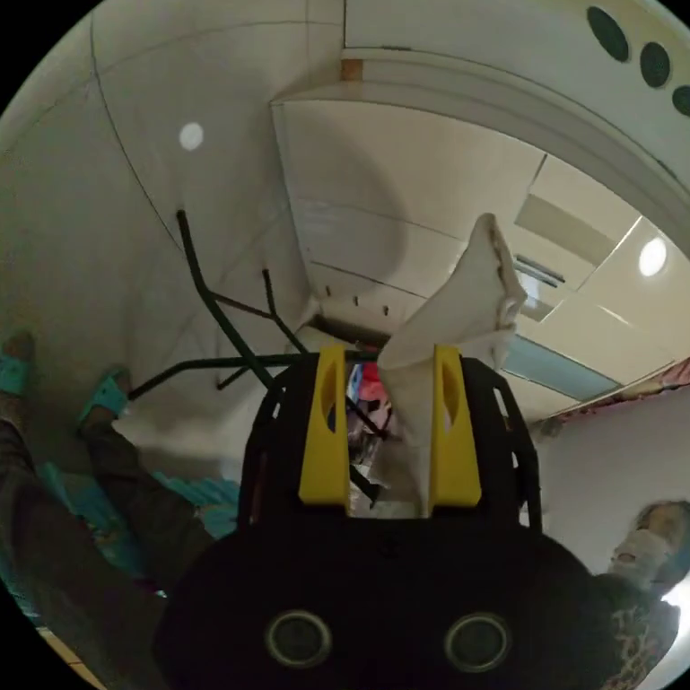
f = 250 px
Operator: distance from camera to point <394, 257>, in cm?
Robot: 124.2
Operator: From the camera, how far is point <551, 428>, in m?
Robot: 2.044
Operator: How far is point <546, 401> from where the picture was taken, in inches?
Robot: 72.8
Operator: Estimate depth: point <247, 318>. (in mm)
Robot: 1365
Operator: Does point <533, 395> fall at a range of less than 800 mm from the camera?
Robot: no
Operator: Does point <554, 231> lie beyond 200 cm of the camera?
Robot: no
